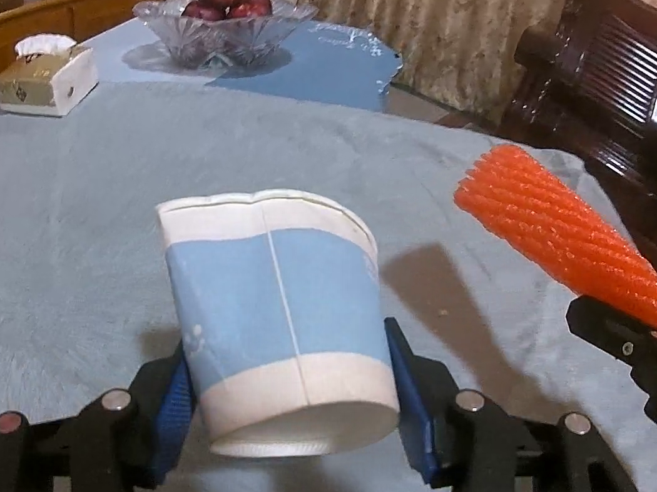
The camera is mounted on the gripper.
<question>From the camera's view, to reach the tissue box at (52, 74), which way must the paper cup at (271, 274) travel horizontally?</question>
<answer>left</answer>
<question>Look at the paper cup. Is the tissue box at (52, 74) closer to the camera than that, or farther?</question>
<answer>farther</answer>
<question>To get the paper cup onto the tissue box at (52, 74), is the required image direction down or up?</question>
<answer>up</answer>
